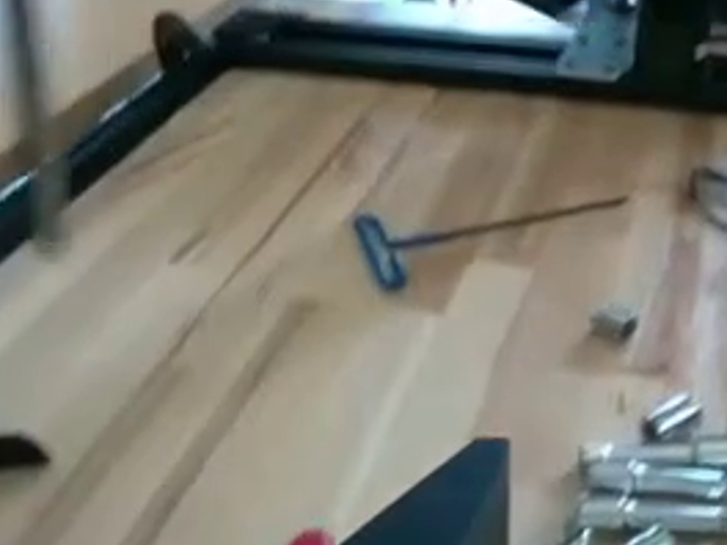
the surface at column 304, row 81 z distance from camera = 0.767 metres.
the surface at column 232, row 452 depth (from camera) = 0.424 metres.
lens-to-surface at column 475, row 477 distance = 0.090 metres.
